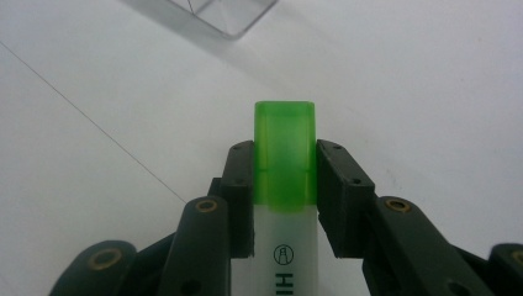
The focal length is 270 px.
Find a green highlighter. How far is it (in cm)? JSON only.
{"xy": [285, 236], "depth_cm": 8.7}
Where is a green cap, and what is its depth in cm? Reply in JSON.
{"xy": [284, 123], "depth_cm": 9.6}
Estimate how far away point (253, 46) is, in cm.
19.7
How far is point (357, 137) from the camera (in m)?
0.167
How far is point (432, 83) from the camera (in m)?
0.180
